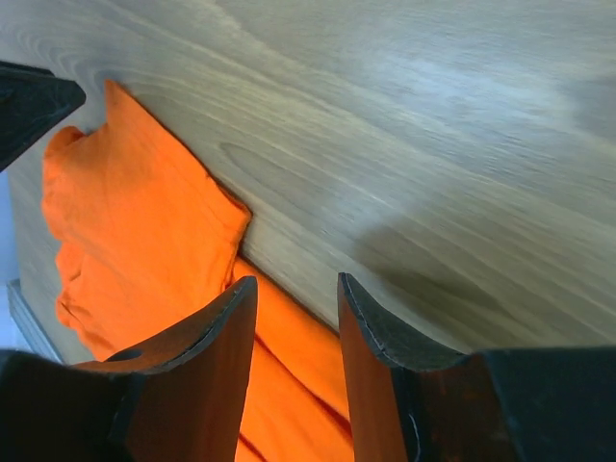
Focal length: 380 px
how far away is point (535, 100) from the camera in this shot 11.2 centimeters
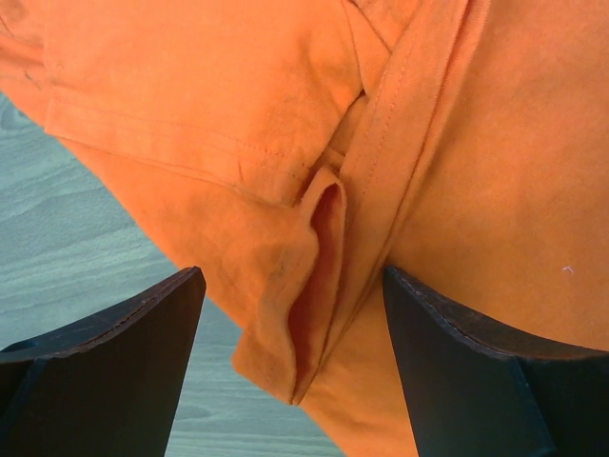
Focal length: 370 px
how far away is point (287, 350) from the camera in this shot 15.2 centimeters
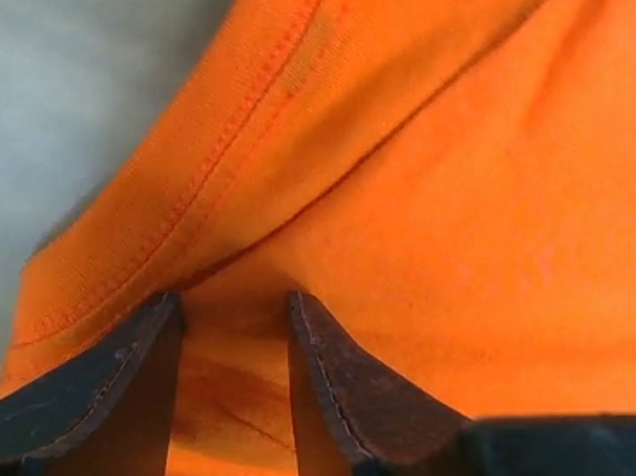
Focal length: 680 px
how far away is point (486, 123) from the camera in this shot 14.7 centimeters
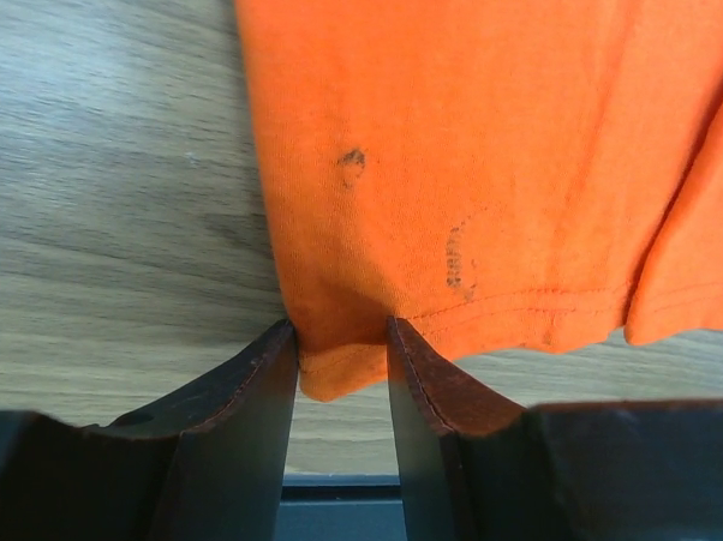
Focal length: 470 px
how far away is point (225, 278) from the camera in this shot 13.2 centimeters
